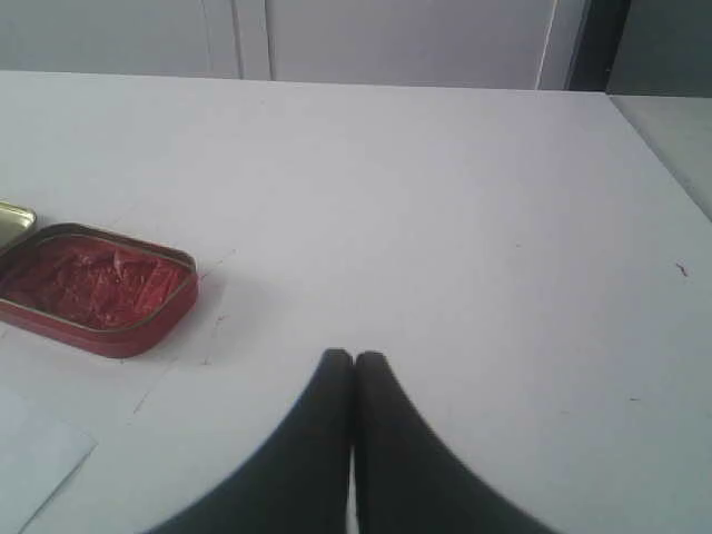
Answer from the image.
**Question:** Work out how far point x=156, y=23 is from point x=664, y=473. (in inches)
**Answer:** about 31.8 in

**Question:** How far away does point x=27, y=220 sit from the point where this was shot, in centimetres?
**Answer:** about 44.5 cm

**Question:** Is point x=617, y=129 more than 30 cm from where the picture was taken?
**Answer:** yep

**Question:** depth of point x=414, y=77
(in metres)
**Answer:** about 0.832 m

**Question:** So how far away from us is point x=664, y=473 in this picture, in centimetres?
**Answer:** about 26.7 cm

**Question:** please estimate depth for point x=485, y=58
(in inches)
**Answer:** about 31.9 in

